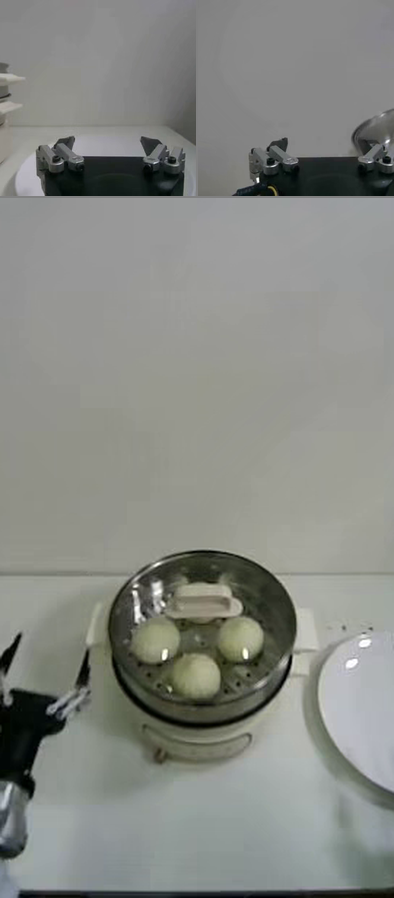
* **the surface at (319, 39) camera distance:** 22.8 inches
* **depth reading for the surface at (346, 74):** 23.0 inches
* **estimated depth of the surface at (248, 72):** 23.5 inches
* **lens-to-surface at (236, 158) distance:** 24.1 inches
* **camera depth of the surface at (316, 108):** 23.4 inches
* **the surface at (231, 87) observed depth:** 23.6 inches
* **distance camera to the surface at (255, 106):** 23.7 inches
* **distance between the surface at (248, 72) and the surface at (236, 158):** 11.6 inches
